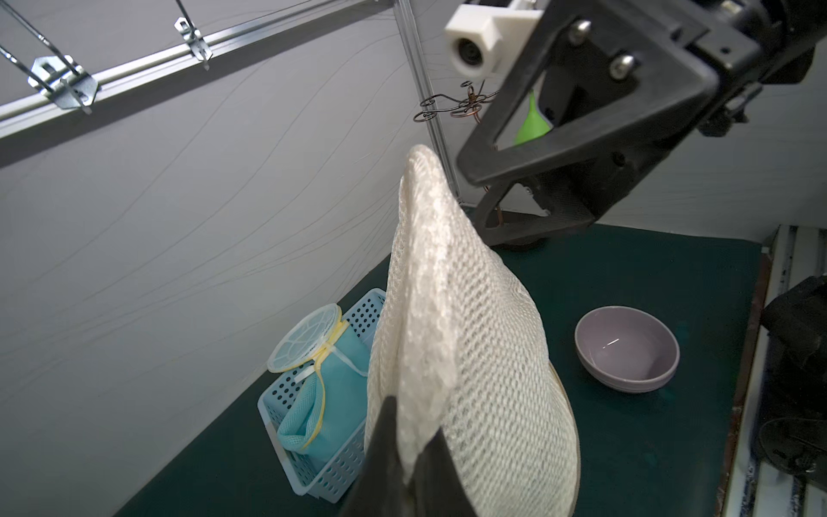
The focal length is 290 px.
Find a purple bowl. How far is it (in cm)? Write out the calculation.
Location: (627, 345)
Endpoints: (612, 388), (639, 310)
Size in pixels = sqrt((639 - 612)^2 + (388 - 310)^2) = 83 px
Physical size: about 11.6 cm
Distance = focal length * physical size / size in pixels = 290 * 11.6 / 83 = 40.5 cm
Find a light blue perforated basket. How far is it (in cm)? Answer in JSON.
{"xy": [320, 480], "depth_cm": 38.9}
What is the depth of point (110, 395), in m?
0.518
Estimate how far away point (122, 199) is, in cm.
47.6
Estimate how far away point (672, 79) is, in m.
0.095
